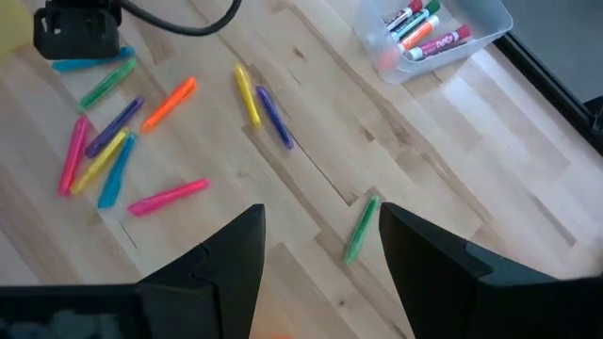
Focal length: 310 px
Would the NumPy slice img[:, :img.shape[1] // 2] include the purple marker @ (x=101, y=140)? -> yes
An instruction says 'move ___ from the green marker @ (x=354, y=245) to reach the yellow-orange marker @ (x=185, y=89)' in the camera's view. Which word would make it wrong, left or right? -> right
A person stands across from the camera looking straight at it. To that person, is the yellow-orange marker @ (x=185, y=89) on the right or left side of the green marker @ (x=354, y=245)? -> right
